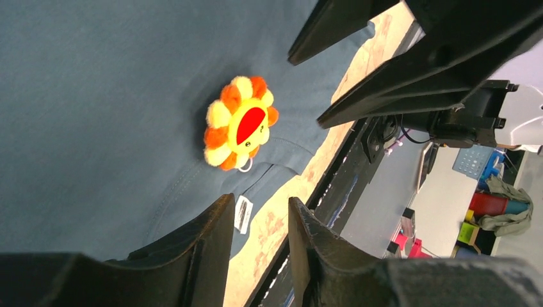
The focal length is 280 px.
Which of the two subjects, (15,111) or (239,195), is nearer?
(15,111)

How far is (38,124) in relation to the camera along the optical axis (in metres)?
0.115

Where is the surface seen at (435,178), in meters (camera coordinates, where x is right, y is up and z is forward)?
(1.433, -0.209, 2.447)

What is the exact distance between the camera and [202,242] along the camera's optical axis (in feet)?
0.275

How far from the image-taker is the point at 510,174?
8.490ft

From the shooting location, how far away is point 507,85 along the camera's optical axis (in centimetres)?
34.0

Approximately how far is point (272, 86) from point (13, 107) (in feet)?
0.508

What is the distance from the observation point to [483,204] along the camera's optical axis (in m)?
2.317

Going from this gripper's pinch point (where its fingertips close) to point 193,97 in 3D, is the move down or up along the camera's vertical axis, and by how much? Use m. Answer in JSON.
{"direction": "up", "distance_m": 0.059}

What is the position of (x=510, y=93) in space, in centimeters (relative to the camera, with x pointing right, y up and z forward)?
(29.0, 7.5, 33.6)

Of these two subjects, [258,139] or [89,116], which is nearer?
[89,116]

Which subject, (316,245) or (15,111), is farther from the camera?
(15,111)

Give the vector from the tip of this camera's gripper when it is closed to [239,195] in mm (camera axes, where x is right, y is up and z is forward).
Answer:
(-22, -9, 79)

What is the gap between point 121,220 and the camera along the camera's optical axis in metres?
0.155

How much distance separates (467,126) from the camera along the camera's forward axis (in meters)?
0.355

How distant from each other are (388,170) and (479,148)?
556 mm

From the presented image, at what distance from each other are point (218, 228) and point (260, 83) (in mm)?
107

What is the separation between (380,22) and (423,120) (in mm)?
158

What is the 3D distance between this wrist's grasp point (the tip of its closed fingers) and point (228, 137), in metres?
0.047

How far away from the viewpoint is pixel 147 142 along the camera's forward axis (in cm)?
15.4

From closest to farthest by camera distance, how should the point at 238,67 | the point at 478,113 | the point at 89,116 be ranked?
1. the point at 89,116
2. the point at 238,67
3. the point at 478,113

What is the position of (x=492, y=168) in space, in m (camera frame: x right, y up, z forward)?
(1.979, -0.126, 2.484)

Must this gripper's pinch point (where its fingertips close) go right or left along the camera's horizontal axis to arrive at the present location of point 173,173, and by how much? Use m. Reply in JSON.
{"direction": "left", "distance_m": 0.056}

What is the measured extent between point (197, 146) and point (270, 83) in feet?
0.256

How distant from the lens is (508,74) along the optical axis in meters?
0.595

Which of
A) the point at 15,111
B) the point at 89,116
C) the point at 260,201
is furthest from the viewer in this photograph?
the point at 260,201

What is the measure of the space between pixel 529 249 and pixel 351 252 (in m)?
2.994
